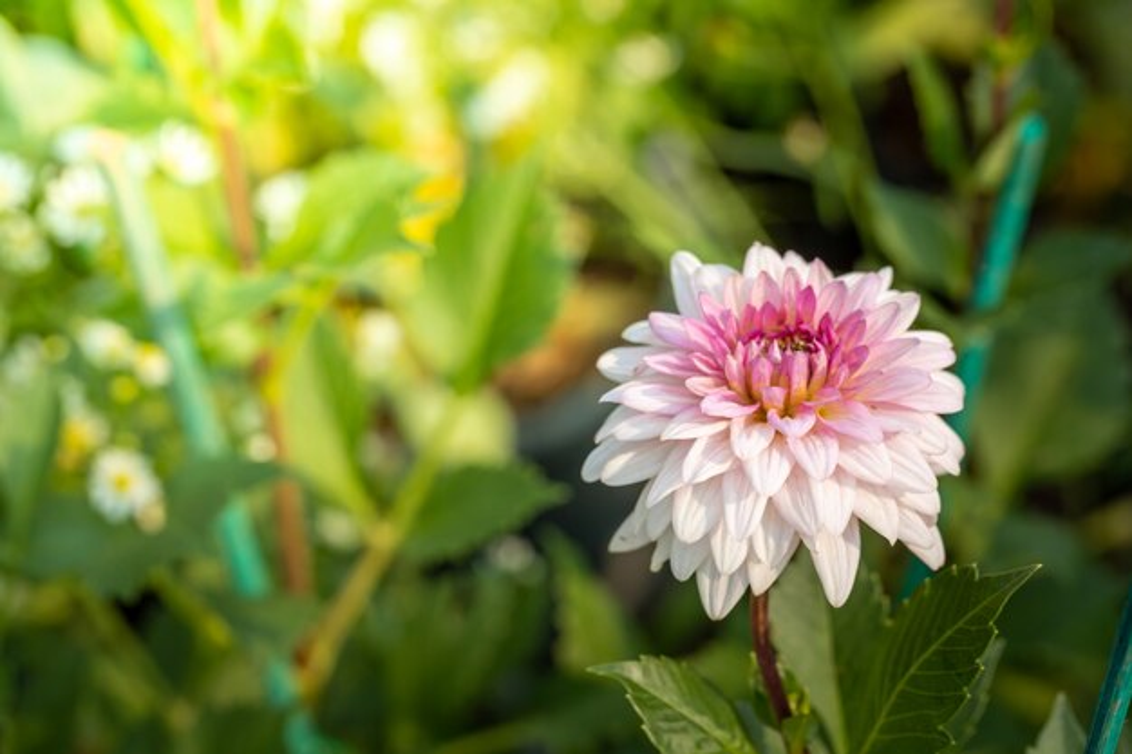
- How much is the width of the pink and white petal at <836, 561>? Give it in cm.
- 1.1 cm.
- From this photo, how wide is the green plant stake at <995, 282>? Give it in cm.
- 1.2 cm.
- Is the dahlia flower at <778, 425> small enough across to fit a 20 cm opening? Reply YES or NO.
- YES.
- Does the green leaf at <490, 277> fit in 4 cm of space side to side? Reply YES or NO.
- NO.
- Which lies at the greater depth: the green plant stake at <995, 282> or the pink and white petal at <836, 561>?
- The green plant stake.
